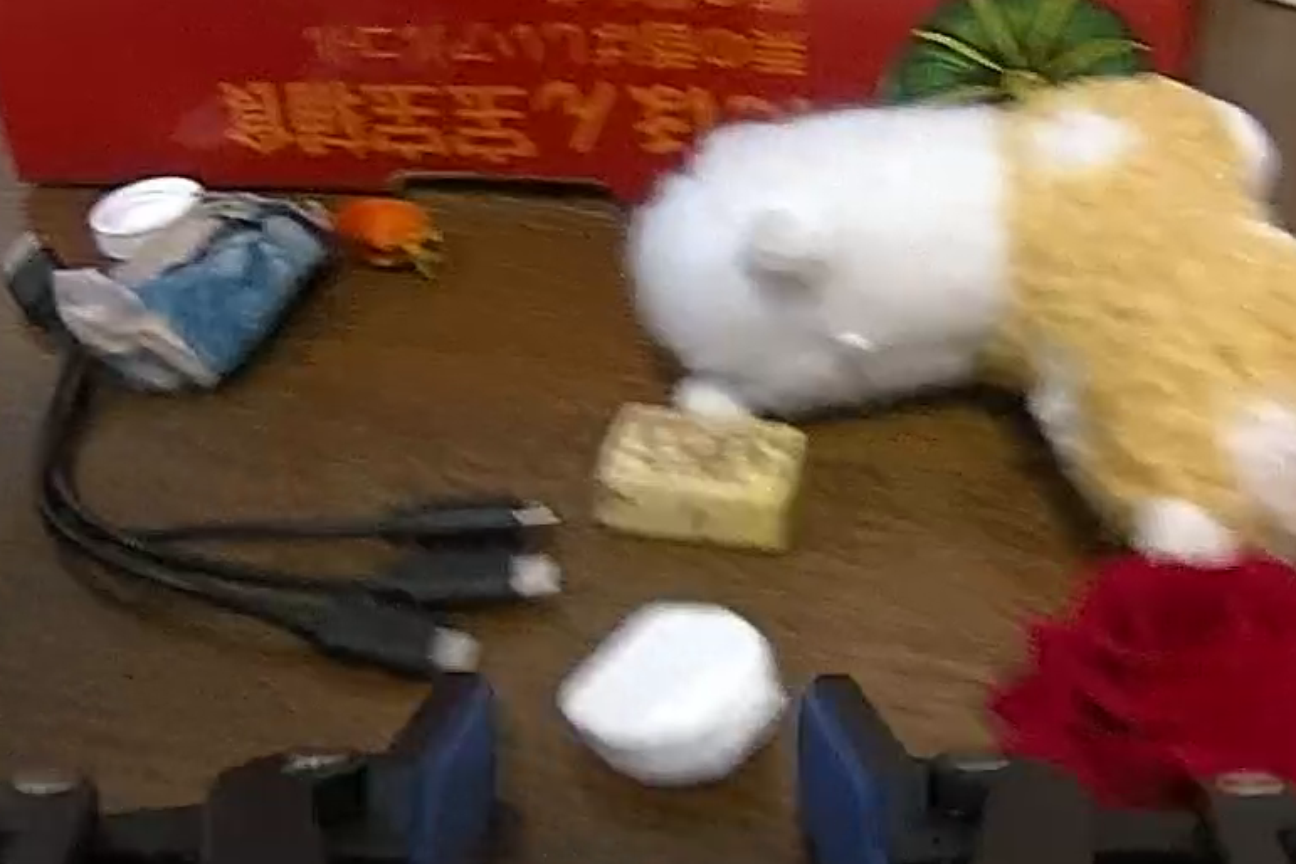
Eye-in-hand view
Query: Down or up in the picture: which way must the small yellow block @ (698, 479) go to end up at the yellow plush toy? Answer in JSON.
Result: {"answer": "up"}
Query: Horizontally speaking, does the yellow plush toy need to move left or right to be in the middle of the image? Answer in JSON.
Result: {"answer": "left"}
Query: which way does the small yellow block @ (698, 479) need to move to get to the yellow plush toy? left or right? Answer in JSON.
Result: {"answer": "right"}
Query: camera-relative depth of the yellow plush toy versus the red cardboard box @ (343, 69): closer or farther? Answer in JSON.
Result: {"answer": "closer"}
